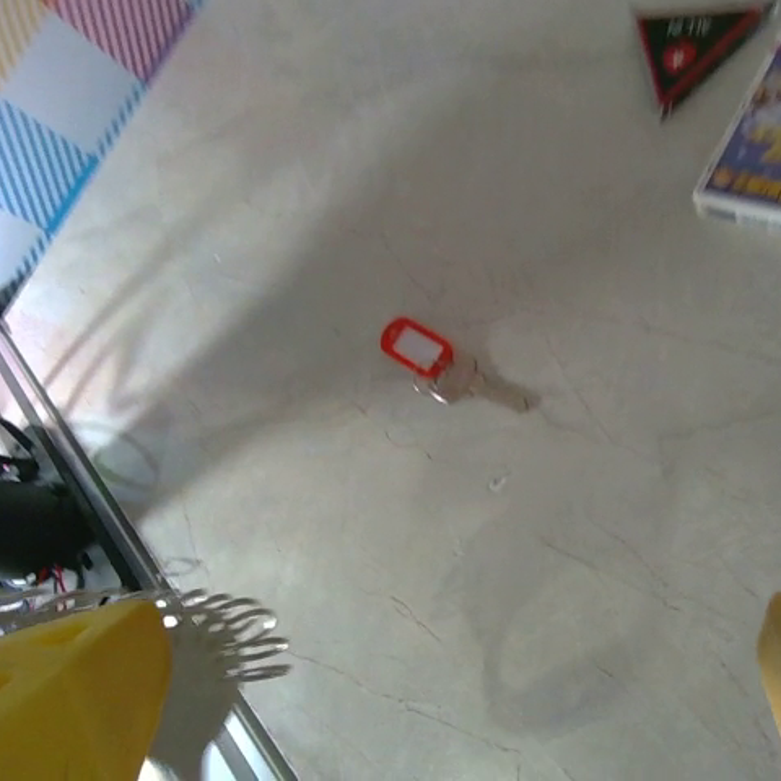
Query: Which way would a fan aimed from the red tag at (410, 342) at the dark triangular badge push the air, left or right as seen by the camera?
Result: Right.
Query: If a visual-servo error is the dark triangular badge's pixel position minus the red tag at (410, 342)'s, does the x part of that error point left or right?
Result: Right.
